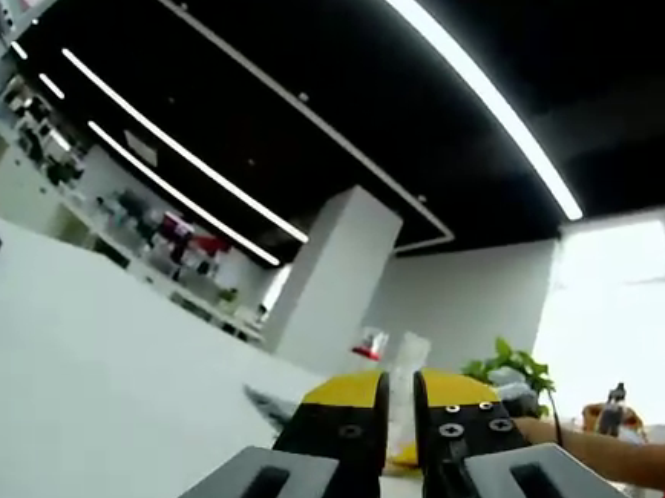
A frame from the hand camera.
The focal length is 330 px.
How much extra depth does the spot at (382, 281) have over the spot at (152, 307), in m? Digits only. 3.86
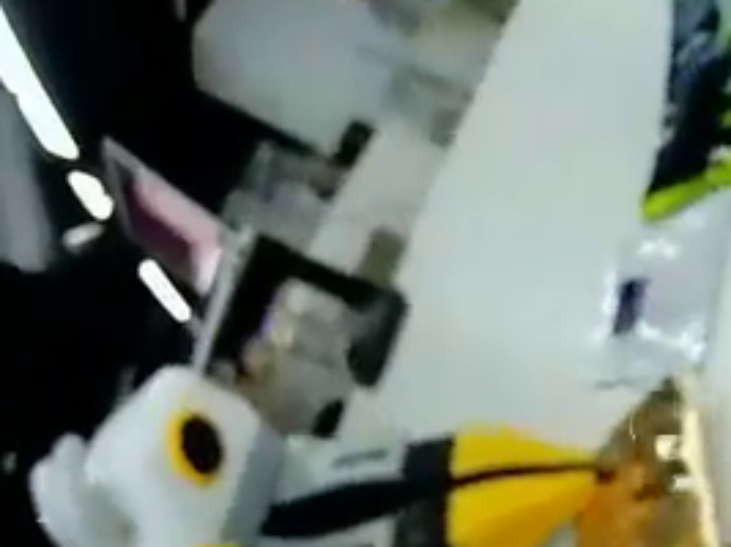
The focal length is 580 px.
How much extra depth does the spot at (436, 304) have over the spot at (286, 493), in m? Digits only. 0.22
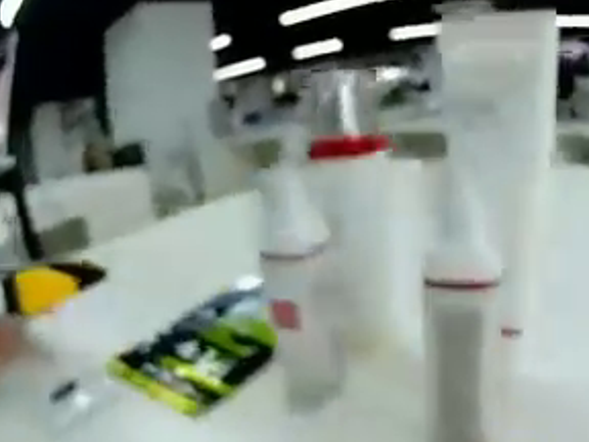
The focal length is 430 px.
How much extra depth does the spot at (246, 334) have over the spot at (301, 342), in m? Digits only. 0.10
